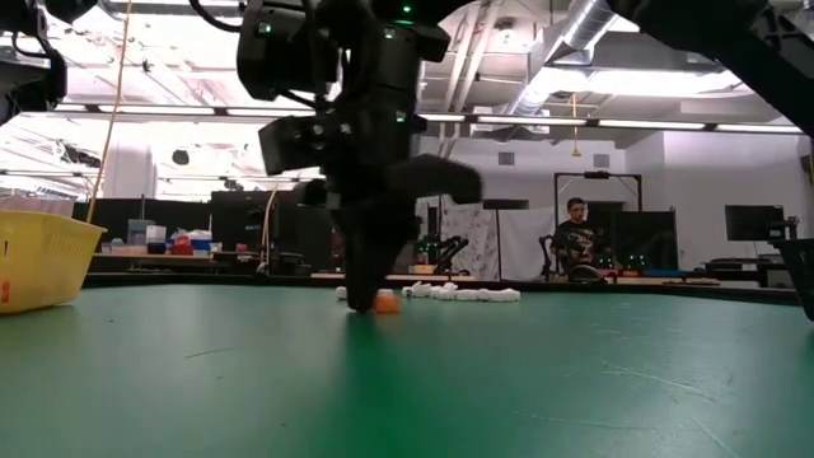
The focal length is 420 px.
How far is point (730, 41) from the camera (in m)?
0.359
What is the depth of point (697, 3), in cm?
34.6
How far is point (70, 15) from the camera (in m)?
0.452
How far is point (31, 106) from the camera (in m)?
0.546
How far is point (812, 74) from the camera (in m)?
0.344
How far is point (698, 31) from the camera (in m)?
0.366
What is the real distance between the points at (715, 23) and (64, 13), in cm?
64.4
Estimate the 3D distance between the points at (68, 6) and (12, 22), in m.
0.184
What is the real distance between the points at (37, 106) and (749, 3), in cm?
80.1
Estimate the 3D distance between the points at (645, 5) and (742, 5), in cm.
7.5
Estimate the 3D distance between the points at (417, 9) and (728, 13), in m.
0.254
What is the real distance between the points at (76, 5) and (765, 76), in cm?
70.3
